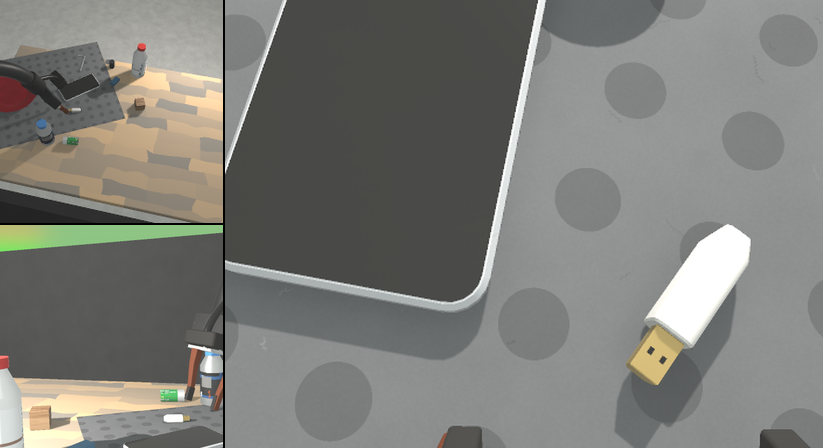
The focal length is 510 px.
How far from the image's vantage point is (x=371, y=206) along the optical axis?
0.13 meters

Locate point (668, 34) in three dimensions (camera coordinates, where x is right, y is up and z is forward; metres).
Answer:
(0.044, 0.058, 0.156)

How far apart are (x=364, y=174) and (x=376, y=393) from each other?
0.180ft

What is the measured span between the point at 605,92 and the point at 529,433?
96 millimetres

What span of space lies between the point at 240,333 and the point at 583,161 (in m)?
0.10

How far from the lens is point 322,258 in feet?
0.41

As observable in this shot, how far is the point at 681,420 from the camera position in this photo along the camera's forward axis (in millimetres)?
128

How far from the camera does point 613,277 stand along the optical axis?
0.14 meters

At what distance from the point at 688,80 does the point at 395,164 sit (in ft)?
0.29

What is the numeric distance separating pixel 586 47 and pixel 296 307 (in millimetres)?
109

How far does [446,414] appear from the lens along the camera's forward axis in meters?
0.13

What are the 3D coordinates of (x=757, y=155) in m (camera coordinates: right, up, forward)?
(0.067, 0.020, 0.148)

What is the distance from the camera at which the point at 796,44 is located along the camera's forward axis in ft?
0.52

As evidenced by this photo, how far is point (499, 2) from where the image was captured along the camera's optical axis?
0.479 feet

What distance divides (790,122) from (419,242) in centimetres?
11.3

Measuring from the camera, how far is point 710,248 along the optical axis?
12.8 cm

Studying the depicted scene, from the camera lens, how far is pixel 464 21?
14.4 centimetres

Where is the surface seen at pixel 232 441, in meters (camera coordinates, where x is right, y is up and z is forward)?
(-0.069, -0.051, 0.121)
